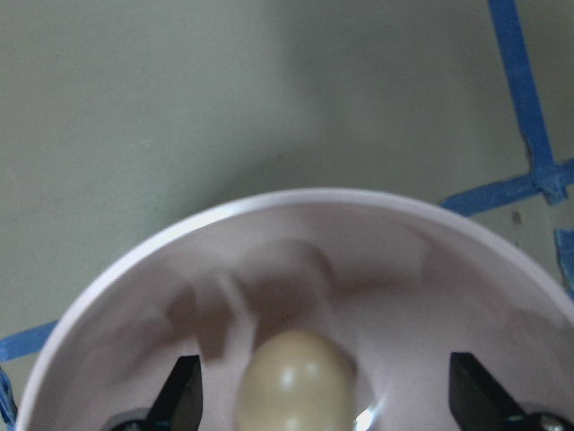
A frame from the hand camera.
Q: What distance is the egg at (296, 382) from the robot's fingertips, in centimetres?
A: 2.1
